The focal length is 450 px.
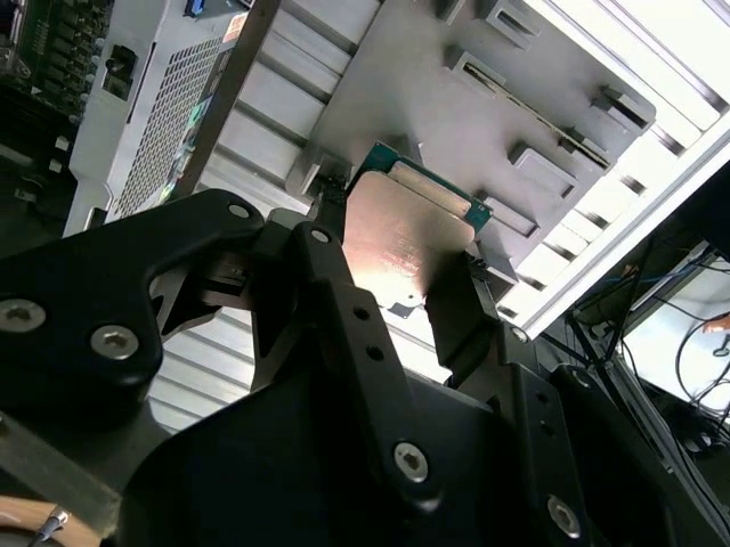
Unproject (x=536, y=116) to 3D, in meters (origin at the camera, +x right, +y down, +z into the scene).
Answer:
(0.130, -0.116, 0.338)

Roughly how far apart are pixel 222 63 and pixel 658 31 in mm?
302

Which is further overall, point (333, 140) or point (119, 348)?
point (333, 140)

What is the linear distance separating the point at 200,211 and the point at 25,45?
1.027ft

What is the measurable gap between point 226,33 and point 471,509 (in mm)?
281

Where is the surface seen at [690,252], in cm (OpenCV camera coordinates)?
(80.3, -4.6, 109.8)

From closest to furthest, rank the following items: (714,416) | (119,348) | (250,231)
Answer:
(119,348), (250,231), (714,416)

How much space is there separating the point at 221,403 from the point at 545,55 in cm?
47.7

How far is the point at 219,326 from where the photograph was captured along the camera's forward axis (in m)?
0.464

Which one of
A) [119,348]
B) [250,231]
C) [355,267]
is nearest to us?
[119,348]

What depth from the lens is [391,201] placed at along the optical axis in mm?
139

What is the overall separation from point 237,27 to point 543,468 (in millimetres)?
304

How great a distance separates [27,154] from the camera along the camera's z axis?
34.4 cm

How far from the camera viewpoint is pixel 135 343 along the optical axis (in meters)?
0.065

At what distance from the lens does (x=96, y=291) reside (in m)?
0.069

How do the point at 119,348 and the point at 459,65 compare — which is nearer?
the point at 119,348

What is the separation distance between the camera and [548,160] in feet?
1.145

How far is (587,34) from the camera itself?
31.4 cm

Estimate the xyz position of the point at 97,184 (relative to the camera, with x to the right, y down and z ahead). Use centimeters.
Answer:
(-11.8, -3.9, 19.9)

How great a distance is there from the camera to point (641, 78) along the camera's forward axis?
330mm

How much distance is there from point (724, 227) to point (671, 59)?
931 mm

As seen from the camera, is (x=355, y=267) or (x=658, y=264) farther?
(x=658, y=264)

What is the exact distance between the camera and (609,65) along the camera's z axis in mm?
325
